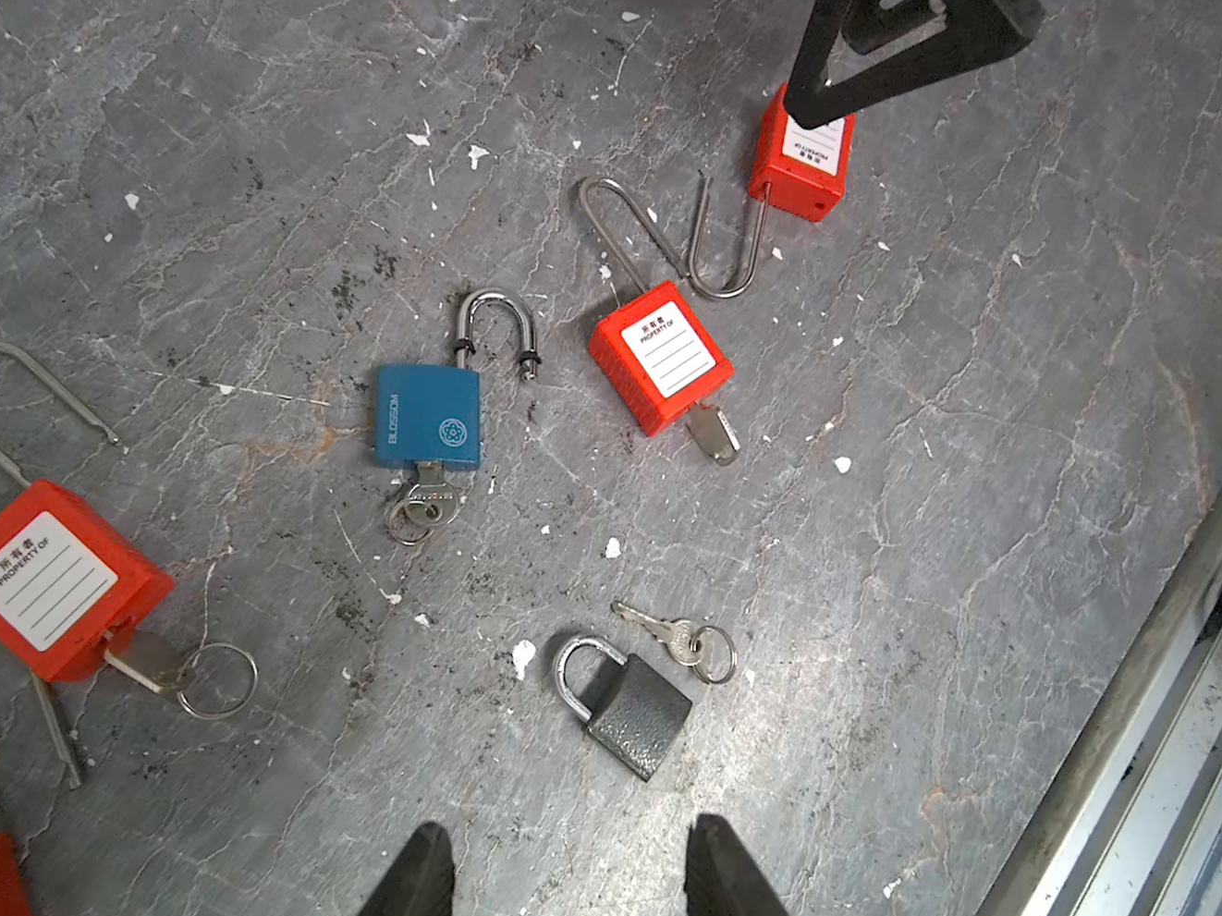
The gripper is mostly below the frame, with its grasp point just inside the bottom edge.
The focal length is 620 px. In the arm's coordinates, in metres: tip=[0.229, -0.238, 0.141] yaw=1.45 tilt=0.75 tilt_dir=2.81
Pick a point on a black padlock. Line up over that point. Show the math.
Black padlock: at (629, 703)
Spot straight below the gripper: (493, 769)
Offset right in the picture ~ 0.047 m
Offset up in the picture ~ 0.021 m
Picture right, in the arm's axes = (cos(yaw), sin(yaw)) = (cos(1.45), sin(1.45)) = (0.121, 0.993)
Picture up, in the arm's axes = (-sin(yaw), cos(yaw)) = (-0.993, 0.121)
Move = offset right * picture right + offset up * picture up = 0.047 * (0.121, 0.993) + 0.021 * (-0.993, 0.121) = (-0.015, 0.049) m
New position = tip + move = (0.229, -0.238) + (-0.015, 0.049) = (0.214, -0.189) m
Length of the move = sqrt((-0.015)**2 + 0.049**2) = 0.051 m
Lined up to begin with (within 0.02 m)? 0.051 >= 0.02, so no
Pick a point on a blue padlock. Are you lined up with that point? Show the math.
Blue padlock: at (425, 417)
Spot straight below the gripper: (493, 769)
Offset right in the picture ~ -0.028 m
Offset up in the picture ~ 0.113 m
Picture right, in the arm's axes = (cos(yaw), sin(yaw)) = (cos(1.45), sin(1.45)) = (0.121, 0.993)
Picture up, in the arm's axes = (-sin(yaw), cos(yaw)) = (-0.993, 0.121)
Move = offset right * picture right + offset up * picture up = -0.028 * (0.121, 0.993) + 0.113 * (-0.993, 0.121) = (-0.116, -0.014) m
New position = tip + move = (0.229, -0.238) + (-0.116, -0.014) = (0.113, -0.252) m
Length of the move = sqrt((-0.116)**2 + (-0.014)**2) = 0.117 m
Lined up (within 0.02 m)? 0.117 >= 0.02, so no
